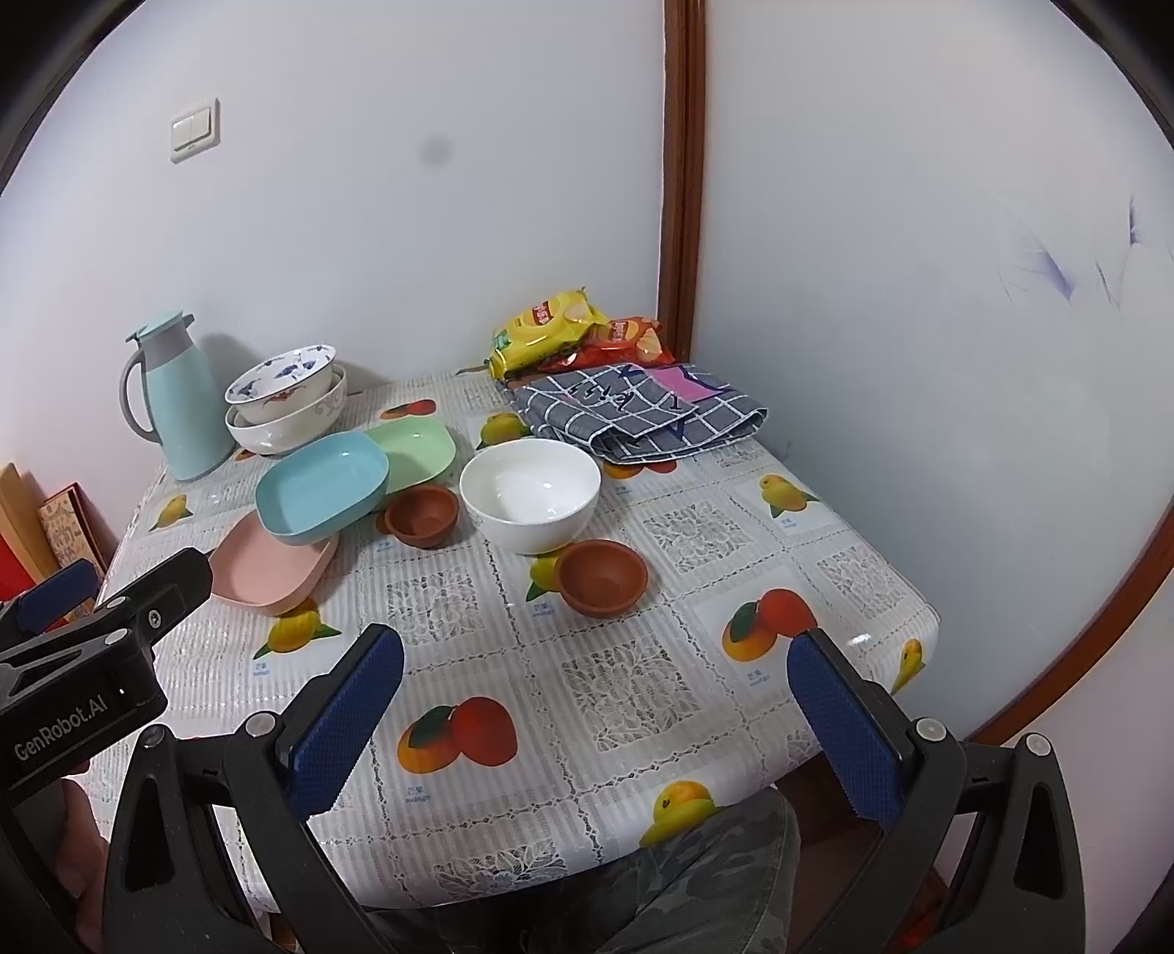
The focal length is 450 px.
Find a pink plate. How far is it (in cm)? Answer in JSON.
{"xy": [268, 569], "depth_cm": 35.2}
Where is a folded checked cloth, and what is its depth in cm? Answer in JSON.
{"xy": [639, 412], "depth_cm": 53.6}
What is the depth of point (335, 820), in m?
0.20
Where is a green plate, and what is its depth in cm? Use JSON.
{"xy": [415, 448], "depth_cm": 50.8}
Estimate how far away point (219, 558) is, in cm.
33.2
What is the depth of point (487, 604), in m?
0.35
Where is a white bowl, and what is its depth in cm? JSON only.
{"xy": [530, 497], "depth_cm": 43.6}
